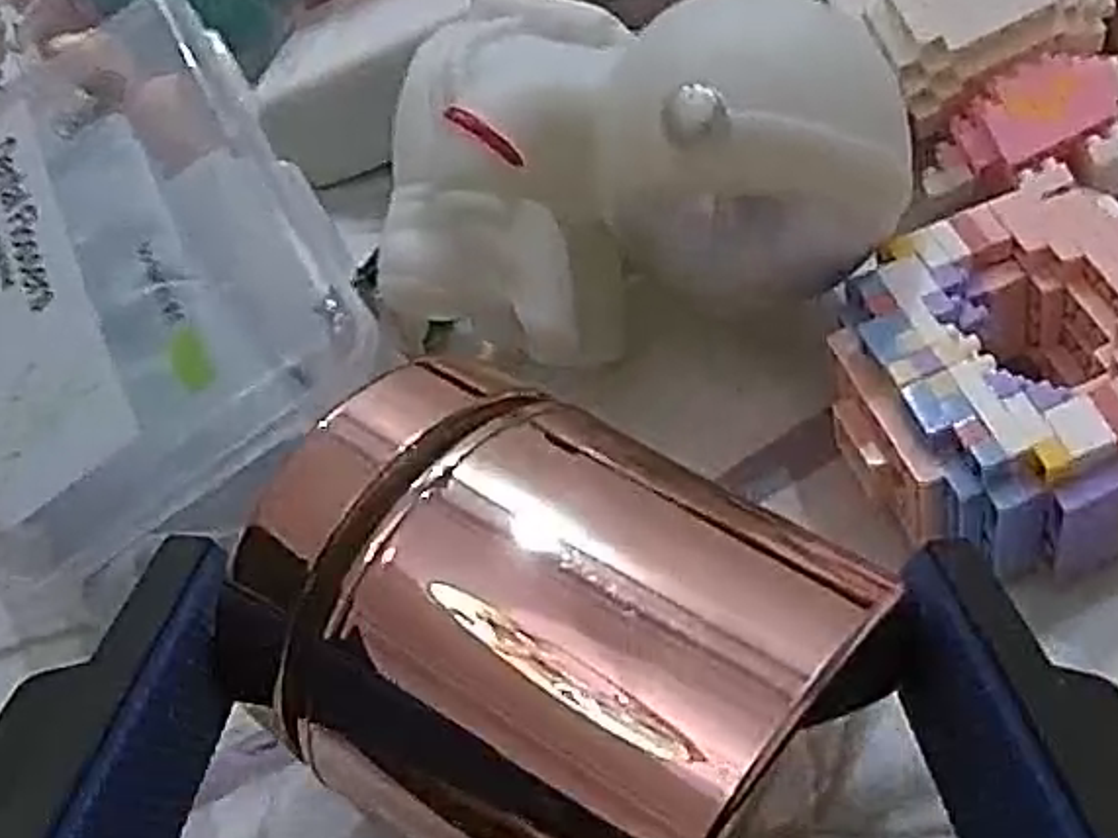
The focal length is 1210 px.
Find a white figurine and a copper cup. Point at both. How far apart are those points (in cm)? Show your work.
White figurine: pixel (731, 145), depth ≈ 14.2 cm
Copper cup: pixel (557, 658), depth ≈ 9.1 cm
Gap in the image plane ≈ 4.9 cm
Depth gap = 14.2 - 9.1 = 5.1 cm
Distance = √(gap in the image plane² + depth gap²) = √(4.9² + 5.1²) = 7.1 cm
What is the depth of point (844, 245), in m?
0.147
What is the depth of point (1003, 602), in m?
0.093
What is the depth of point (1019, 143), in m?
0.165
